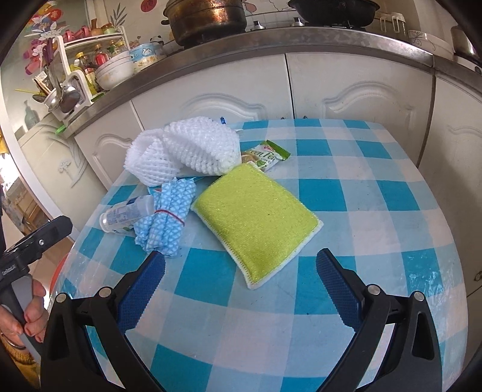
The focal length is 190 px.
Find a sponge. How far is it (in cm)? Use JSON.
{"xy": [256, 221], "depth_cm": 17.1}
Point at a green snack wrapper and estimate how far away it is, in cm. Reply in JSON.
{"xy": [267, 155], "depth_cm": 25.1}
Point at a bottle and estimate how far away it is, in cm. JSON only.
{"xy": [126, 213], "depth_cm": 20.0}
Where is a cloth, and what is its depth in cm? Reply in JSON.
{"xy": [164, 218], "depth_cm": 18.5}
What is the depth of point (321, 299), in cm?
12.9
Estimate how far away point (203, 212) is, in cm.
20.1
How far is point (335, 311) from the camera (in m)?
0.118
